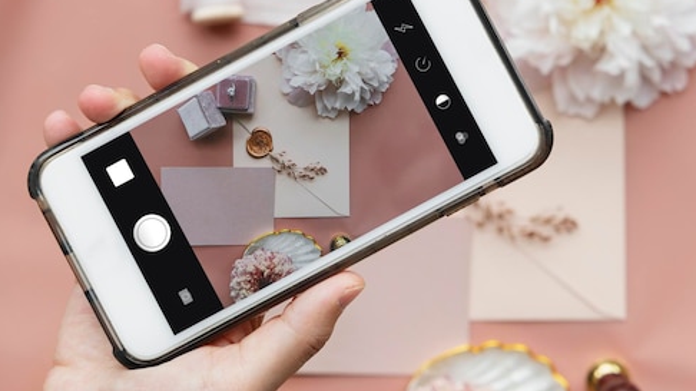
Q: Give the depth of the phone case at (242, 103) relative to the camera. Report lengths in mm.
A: Close to 373 mm.
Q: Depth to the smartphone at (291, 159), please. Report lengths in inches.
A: That's 14.6 in.
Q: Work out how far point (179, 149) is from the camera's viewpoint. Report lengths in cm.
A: The camera is 37.4 cm from point (179, 149).
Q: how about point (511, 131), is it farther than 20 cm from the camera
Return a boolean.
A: true
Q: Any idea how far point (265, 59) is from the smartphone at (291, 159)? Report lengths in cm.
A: About 3.1 cm.
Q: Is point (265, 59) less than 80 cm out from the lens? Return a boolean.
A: true
